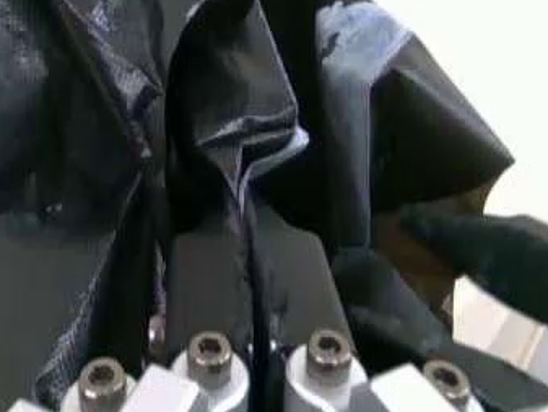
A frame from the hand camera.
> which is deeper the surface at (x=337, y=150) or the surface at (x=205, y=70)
The surface at (x=337, y=150).
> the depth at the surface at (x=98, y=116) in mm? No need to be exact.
~130 millimetres.
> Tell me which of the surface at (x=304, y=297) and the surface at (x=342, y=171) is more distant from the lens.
The surface at (x=342, y=171).
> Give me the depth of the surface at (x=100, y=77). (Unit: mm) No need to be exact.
~125 millimetres.
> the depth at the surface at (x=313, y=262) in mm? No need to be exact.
~117 millimetres.
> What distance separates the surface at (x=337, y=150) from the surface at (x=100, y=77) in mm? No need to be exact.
~95 millimetres.
